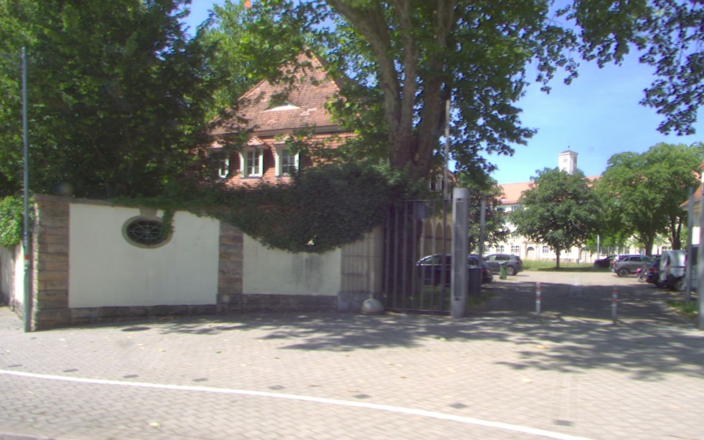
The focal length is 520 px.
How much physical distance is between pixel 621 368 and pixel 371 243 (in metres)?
7.34

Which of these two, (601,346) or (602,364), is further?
(601,346)

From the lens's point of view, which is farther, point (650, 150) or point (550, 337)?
point (650, 150)

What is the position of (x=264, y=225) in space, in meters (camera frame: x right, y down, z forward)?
(-2.25, 0.14, 13.75)

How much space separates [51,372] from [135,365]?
0.98 meters

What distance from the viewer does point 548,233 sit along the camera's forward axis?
1875 inches

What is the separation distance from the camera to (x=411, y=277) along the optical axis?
54.3 ft

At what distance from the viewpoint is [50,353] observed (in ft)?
27.7

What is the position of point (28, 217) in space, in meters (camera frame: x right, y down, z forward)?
(-8.53, -0.04, 14.49)

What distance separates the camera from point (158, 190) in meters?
14.3

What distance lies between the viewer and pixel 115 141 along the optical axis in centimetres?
1390

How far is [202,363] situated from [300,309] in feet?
20.5

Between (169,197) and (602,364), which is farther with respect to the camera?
(169,197)

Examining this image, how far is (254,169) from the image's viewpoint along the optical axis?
27.6 metres

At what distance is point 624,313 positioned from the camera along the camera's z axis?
13679 millimetres

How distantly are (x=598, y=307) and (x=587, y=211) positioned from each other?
3611cm

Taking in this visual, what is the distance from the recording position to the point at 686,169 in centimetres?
5109

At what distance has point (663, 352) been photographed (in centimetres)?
784

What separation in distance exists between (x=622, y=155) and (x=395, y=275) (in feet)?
161

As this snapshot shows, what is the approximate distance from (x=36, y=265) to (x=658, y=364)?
1244cm

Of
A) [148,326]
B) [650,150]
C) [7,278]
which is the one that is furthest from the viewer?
[650,150]

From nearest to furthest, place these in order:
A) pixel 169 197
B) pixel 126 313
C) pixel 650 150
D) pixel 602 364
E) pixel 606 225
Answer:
pixel 602 364 < pixel 126 313 < pixel 169 197 < pixel 606 225 < pixel 650 150

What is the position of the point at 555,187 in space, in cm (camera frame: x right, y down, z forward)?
(1946, -294, 4898)
